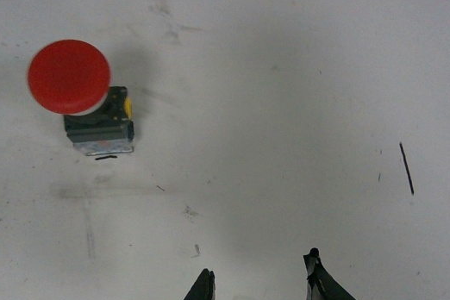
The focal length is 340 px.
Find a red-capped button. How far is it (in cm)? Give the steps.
Position in the image: (69, 73)
Edges: (28, 77), (109, 77)
Apparent size = 109 - 28 = 81 px
True size ≈ 3.8 cm
Distance from the camera = focal length · true size / apparent size = 340 · 3.8 / 81 = 16.0 cm
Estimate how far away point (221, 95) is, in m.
0.246
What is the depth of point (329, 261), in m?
0.225
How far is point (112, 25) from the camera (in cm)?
25.2
